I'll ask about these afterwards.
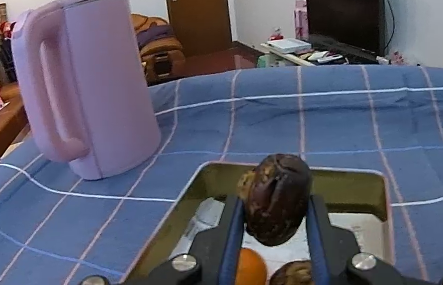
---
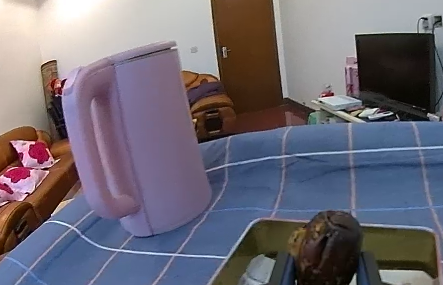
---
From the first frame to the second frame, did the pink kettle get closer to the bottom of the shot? yes
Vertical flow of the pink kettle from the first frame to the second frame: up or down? down
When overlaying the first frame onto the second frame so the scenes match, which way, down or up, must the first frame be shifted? down
